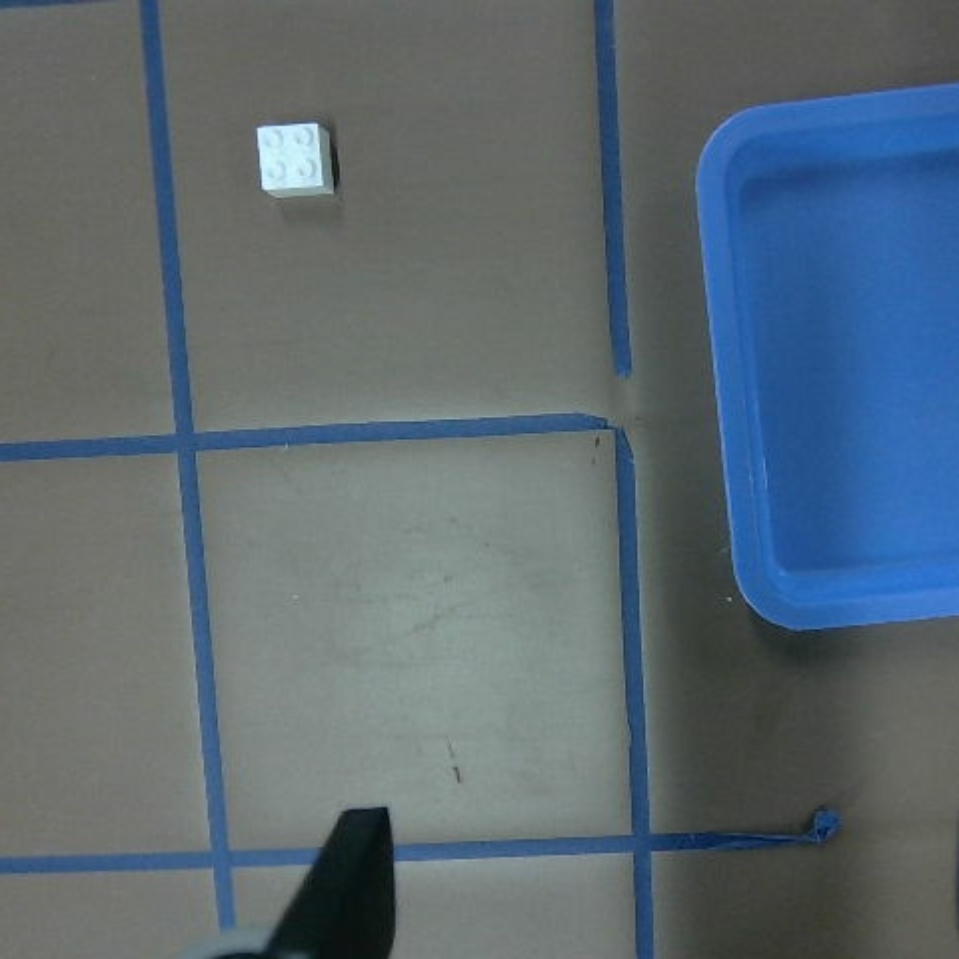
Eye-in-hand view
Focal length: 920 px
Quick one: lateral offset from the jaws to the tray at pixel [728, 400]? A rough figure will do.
right 5 cm
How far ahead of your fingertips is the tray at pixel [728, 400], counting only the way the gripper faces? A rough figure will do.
32 cm
